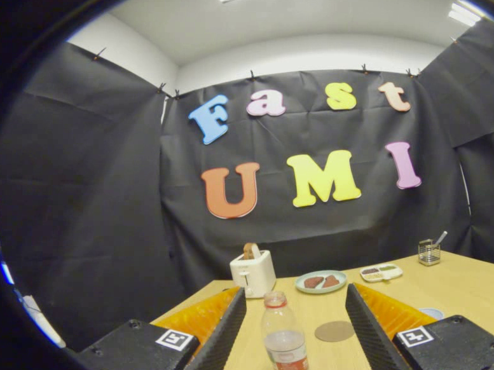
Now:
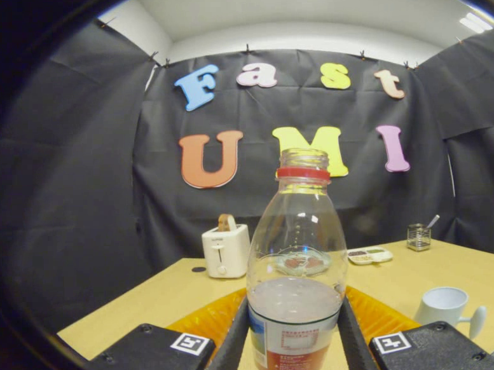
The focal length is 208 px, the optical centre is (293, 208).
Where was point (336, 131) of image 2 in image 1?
[347, 154]
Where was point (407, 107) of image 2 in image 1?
[414, 119]
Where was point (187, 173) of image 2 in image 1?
[212, 205]
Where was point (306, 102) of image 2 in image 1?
[316, 127]
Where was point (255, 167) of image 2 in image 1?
[274, 196]
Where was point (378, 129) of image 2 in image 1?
[387, 147]
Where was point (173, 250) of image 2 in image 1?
[205, 275]
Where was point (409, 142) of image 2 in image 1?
[419, 155]
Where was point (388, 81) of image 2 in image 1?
[393, 93]
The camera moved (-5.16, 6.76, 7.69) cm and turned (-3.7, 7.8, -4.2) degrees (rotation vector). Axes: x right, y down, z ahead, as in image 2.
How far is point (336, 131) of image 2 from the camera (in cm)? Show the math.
Match in image 1: (347, 154)
Lens distortion: too large to triangulate
Depth by eye ≈ 96.1 cm
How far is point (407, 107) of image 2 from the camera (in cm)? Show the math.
Match in image 1: (414, 119)
Lens distortion: too large to triangulate
Depth by eye ≈ 99.4 cm
